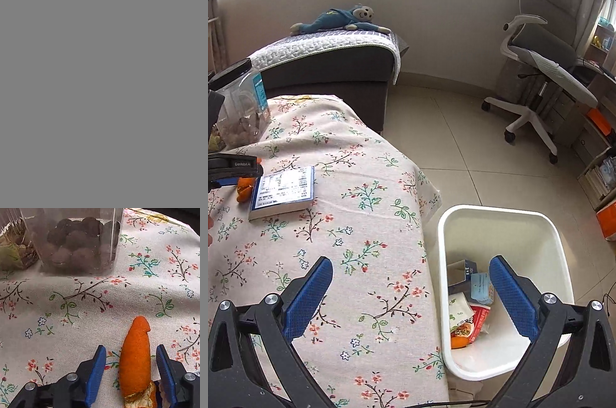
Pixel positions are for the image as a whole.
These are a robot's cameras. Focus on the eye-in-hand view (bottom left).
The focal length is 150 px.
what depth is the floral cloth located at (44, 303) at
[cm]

About 13.9 centimeters.

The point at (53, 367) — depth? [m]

Maybe 0.118 meters.

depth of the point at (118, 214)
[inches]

Roughly 4.6 inches from the viewpoint.

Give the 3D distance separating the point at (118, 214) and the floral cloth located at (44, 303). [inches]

Straight line: 4.4 inches.

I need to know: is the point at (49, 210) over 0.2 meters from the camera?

No

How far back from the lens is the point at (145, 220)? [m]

The point at (145, 220) sits about 0.198 meters away.

